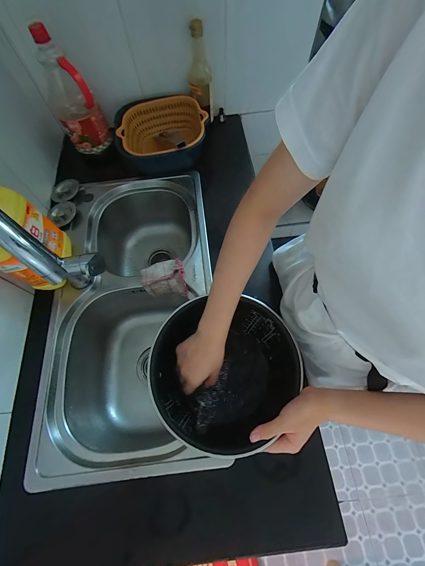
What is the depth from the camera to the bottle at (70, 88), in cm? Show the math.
Edges: (28, 24), (102, 152)
Physical span across the line of sight ≈ 36.0 cm
Apparent span = √((102 − 28)² + (152 − 24)²) = 148 px
Focal length ≈ 250 px
Depth = focal length × physical span / apparent span = 250 × 36.0 / 148 = 60.8 cm
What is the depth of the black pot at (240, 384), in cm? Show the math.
Edges: (242, 295), (241, 458)
Physical span across the line of sight ≈ 28.1 cm
Apparent span = √((242 − 241)² + (458 − 295)²) = 163 px
Depth = focal length × physical span / apparent span = 250 × 28.1 / 163 = 43.1 cm
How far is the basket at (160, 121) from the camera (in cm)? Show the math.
Edges: (116, 135), (208, 114)
Physical span across the line of sight ≈ 27.1 cm
Apparent span = √((208 − 116)² + (135 − 114)²) = 94 px
Depth = focal length × physical span / apparent span = 250 × 27.1 / 94 = 72.1 cm
